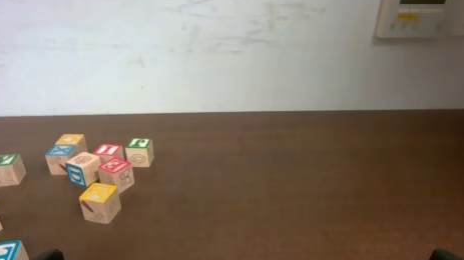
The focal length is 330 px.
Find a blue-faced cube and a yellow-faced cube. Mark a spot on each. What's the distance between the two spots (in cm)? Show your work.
Blue-faced cube: at (3, 255), depth: about 27.8 cm
Yellow-faced cube: at (99, 198), depth: about 34.8 cm
Gap across the image: about 6.9 cm
Depth gap = 34.8 - 27.8 = 7.0 cm
Total distance = sqrt(gap across the image^2 + depth gap^2) = sqrt(6.9^2 + 7.0^2) = 9.8 cm
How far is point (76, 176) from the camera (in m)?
0.410
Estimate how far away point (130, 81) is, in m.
0.589
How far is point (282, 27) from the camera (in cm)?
56.5
